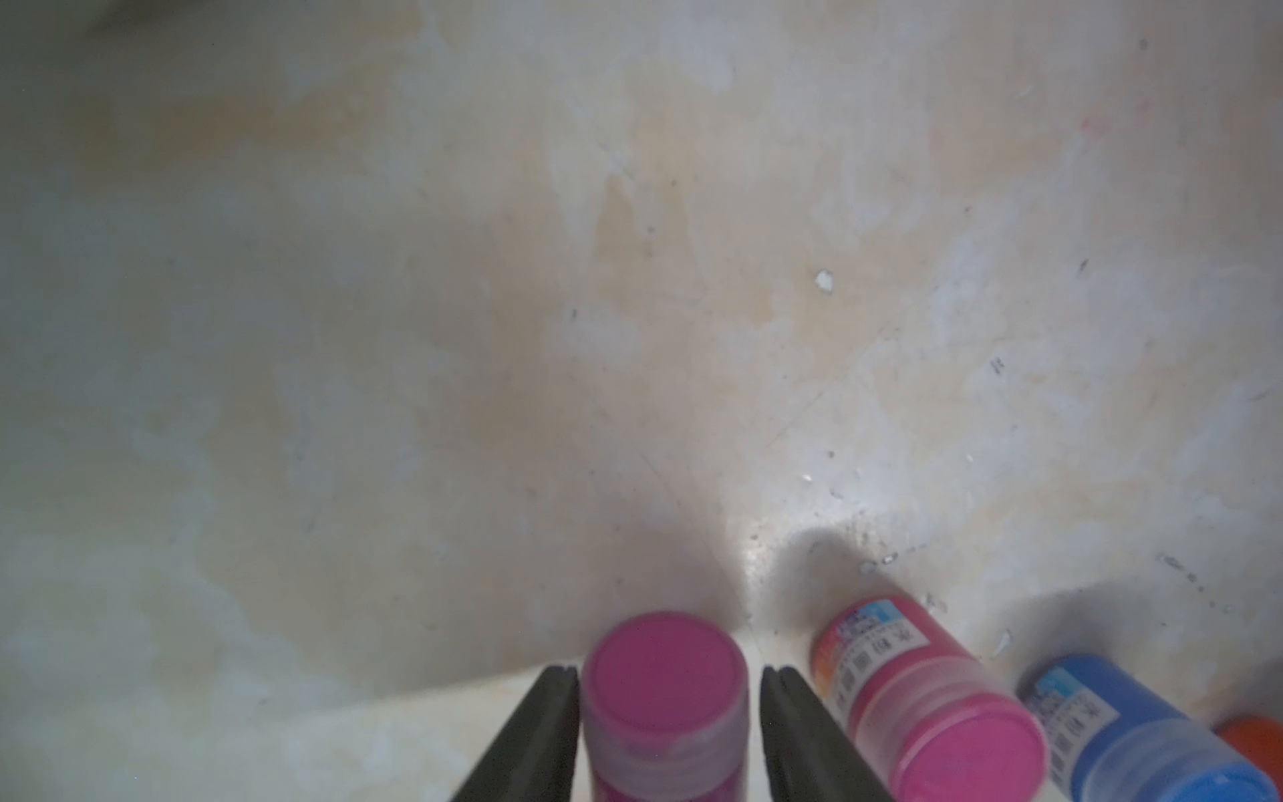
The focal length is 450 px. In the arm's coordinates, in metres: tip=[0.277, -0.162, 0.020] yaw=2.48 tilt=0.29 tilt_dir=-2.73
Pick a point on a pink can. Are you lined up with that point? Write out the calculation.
Pink can: at (663, 666)
Going straight down, the gripper lands at: (653, 672)
Error right in the picture ≈ 0.001 m
Error up in the picture ≈ 0.005 m
Picture right, in the arm's axes = (cos(yaw), sin(yaw)) = (cos(2.48), sin(2.48)) = (-0.789, 0.614)
Picture up, in the arm's axes = (-sin(yaw), cos(yaw)) = (-0.614, -0.789)
Move = error right × picture right + error up × picture up = 0.001 × (-0.789, 0.614) + 0.005 × (-0.614, -0.789) = (-0.004, -0.003) m
Target = tip + move = (0.277, -0.162) + (-0.004, -0.003) = (0.273, -0.165) m
Length of the move = √((-0.004)² + (-0.003)²) = 0.005 m
Lined up (within 0.02 m)? 0.005 < 0.02, so yes
